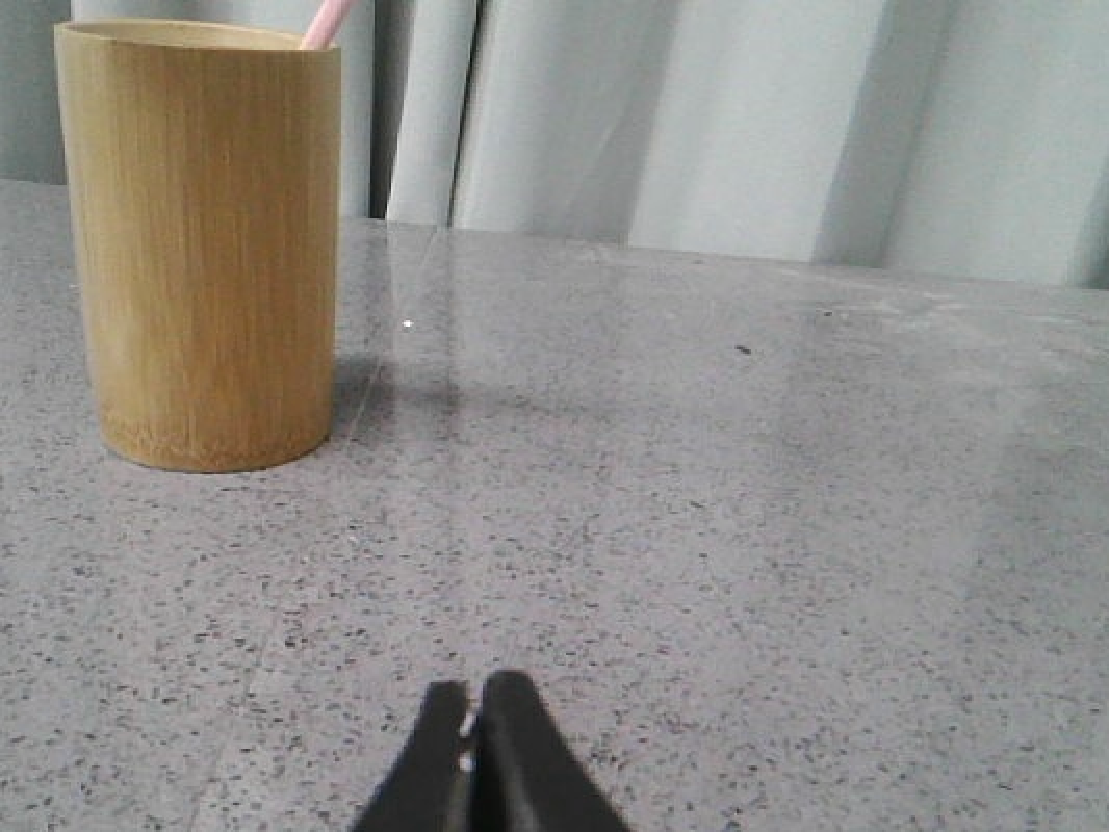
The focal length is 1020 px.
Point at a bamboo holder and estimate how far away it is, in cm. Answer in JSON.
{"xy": [198, 125], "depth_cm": 27.8}
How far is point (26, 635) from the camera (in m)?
0.249
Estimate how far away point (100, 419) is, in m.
0.339
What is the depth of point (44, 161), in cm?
68.7
